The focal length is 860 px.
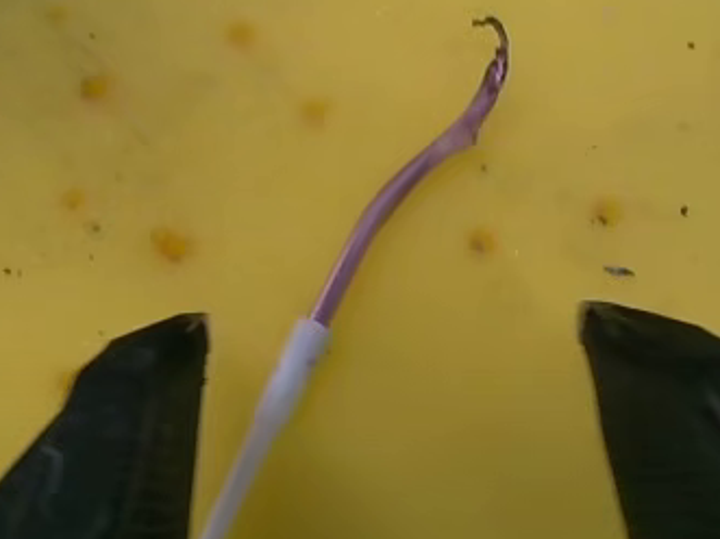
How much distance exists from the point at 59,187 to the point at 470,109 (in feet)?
0.216

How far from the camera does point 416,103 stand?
0.450 ft

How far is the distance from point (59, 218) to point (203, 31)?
4.0cm

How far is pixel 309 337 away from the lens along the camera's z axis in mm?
120

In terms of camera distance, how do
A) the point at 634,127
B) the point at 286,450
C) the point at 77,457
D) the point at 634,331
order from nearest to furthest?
1. the point at 77,457
2. the point at 634,331
3. the point at 286,450
4. the point at 634,127

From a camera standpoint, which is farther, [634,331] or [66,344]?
[66,344]

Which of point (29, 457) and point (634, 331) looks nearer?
point (29, 457)

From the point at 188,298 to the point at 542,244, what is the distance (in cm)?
5.4

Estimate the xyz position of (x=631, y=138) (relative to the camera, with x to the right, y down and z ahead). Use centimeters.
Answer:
(4.4, -2.1, 13.8)

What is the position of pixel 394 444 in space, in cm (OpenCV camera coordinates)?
(0.5, 2.4, 11.7)

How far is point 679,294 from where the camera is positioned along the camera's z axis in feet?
0.426

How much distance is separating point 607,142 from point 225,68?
6.3 centimetres

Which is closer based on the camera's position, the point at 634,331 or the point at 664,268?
the point at 634,331

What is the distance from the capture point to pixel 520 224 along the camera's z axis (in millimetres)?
131

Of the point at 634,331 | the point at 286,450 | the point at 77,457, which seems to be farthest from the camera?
the point at 286,450

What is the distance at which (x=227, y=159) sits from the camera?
0.132 m

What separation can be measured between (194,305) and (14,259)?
28mm

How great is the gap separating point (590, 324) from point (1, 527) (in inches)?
2.82

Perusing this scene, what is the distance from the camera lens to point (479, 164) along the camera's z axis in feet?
0.441

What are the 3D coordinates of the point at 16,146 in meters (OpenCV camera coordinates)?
(-0.054, -0.019, 0.130)

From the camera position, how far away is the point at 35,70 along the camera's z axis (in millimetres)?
135

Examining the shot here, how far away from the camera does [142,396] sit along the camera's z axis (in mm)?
88

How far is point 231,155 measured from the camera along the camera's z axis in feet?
0.434
